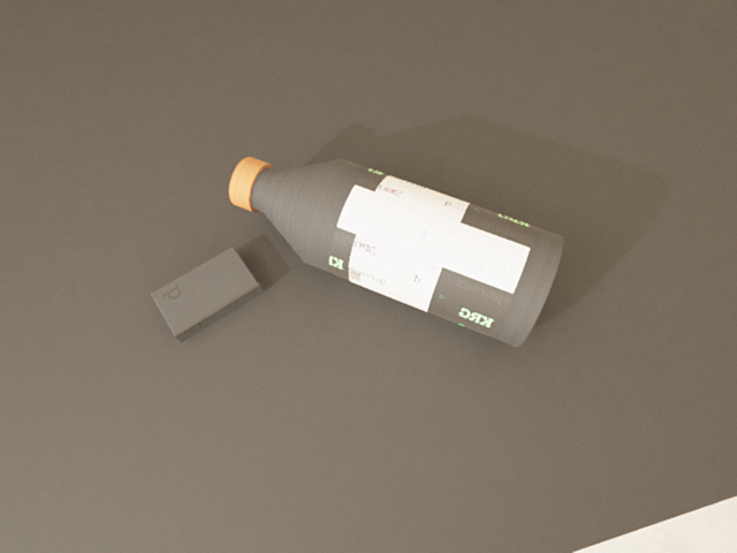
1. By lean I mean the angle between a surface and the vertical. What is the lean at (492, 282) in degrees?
54
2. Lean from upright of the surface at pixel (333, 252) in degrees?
24
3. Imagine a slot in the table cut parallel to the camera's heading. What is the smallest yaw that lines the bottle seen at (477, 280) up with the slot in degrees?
66
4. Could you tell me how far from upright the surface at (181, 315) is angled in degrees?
90
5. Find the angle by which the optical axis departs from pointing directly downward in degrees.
26
